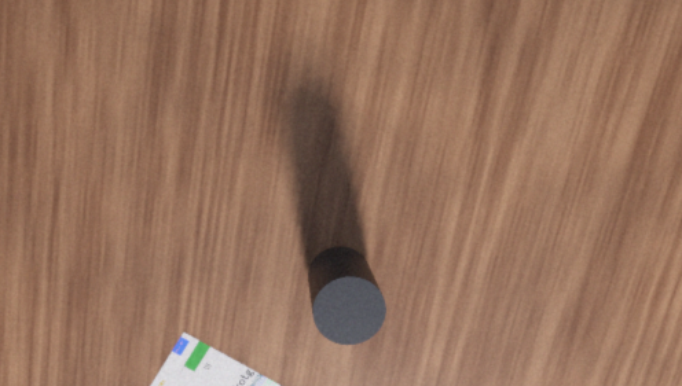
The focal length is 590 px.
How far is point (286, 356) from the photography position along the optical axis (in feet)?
0.930

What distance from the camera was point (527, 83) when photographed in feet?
0.883

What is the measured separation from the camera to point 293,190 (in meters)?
0.268

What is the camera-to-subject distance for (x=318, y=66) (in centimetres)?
25.9

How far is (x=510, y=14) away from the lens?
0.862 ft

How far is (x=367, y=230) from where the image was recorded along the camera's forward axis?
0.902 feet

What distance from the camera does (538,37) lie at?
0.266 meters

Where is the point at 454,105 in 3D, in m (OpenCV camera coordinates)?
(0.049, -0.038, 0.268)

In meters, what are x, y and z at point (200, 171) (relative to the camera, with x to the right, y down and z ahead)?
(-0.064, -0.010, 0.262)

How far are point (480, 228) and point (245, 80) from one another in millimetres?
126

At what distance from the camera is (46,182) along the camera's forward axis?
0.839 ft

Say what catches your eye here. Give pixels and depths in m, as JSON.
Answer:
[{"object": "cylinder", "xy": [345, 297], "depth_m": 0.235}]
